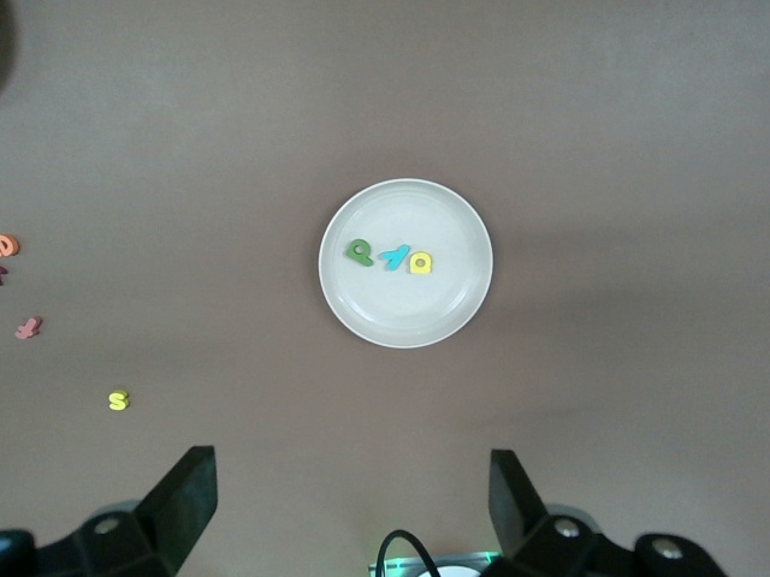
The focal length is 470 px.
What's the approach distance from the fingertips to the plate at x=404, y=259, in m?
Approximately 0.391 metres
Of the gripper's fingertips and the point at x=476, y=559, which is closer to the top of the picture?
The gripper's fingertips
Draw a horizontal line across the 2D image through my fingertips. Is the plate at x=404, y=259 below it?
No
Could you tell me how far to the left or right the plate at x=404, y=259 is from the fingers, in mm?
Right by 34 millimetres
